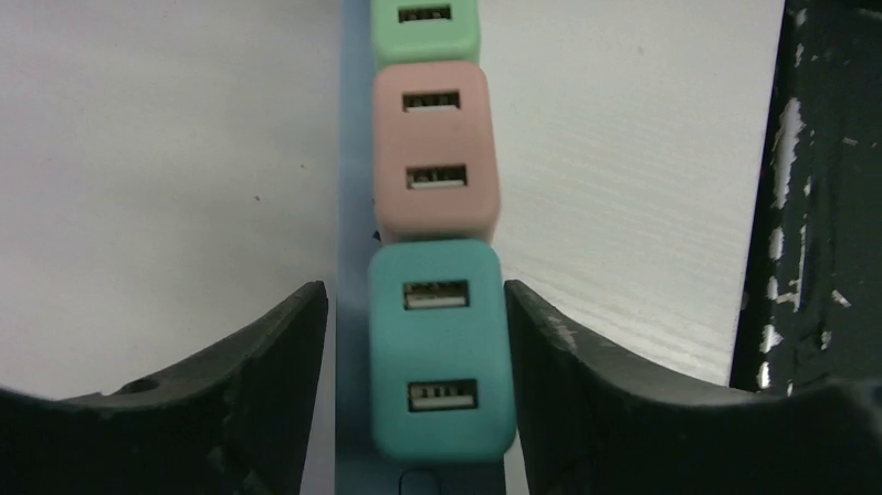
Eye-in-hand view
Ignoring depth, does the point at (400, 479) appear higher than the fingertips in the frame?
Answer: no
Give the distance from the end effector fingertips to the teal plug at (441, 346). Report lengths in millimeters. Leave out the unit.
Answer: 60
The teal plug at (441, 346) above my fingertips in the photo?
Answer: no
